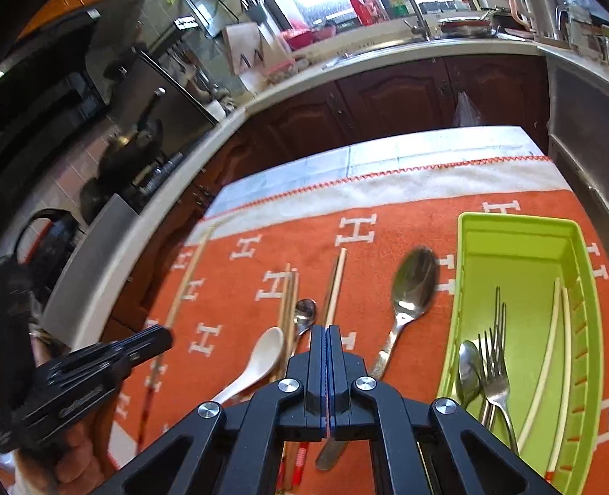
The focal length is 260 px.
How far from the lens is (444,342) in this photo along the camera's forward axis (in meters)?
0.173

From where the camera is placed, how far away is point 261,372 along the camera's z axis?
0.220 meters

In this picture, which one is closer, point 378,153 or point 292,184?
point 378,153

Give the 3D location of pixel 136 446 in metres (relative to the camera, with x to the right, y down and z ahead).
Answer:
(-0.260, 0.281, 0.230)

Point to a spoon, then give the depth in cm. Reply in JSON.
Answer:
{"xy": [468, 371], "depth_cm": 13.9}

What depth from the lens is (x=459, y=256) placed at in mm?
166

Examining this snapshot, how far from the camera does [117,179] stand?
2.142 feet

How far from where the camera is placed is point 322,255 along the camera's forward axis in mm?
301

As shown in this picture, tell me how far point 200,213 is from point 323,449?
0.652m

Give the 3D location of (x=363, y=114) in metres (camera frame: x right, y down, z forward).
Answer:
(0.196, -0.466, 0.789)

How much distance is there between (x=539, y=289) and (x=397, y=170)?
250 millimetres

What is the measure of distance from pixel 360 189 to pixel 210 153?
0.538 metres

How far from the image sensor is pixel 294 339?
24.1 cm

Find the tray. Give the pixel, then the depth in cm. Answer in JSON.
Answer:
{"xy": [516, 223], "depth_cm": 16.3}

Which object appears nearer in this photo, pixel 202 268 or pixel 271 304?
pixel 271 304

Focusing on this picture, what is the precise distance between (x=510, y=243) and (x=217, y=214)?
1.670 feet

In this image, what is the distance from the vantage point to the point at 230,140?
79.2 centimetres

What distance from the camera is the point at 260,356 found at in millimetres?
235

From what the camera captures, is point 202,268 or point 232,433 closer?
point 232,433
